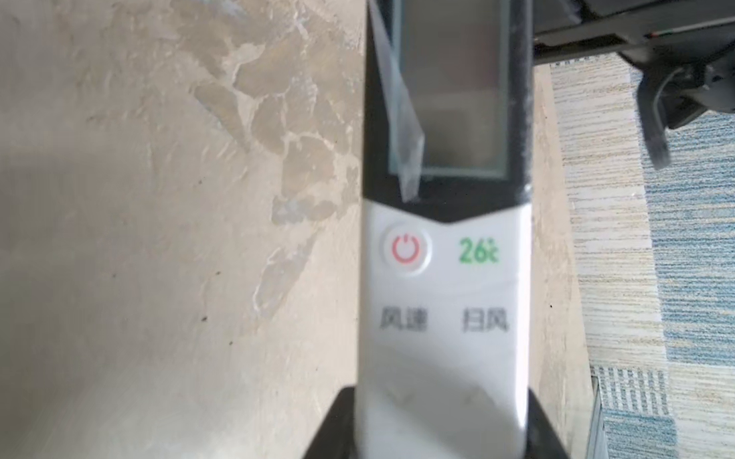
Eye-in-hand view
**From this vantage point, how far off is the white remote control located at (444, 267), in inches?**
2.8 inches

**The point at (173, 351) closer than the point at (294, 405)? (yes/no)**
yes

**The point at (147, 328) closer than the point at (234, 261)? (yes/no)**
yes

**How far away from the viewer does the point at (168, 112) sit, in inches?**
5.0 inches

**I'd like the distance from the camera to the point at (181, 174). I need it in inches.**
5.2 inches

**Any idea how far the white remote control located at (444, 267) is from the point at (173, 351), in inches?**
3.4 inches

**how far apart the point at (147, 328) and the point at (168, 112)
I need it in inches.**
2.0 inches

